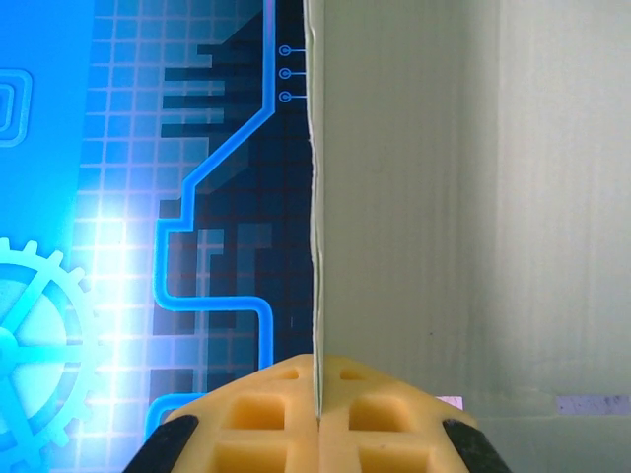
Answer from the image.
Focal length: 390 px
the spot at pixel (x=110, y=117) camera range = 53 cm
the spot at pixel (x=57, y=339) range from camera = 47 cm
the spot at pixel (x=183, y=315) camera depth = 48 cm
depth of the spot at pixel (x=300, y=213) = 51 cm
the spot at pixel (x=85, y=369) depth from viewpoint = 47 cm
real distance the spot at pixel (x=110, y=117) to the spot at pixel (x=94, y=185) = 10 cm
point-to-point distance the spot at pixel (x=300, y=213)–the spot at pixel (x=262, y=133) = 12 cm
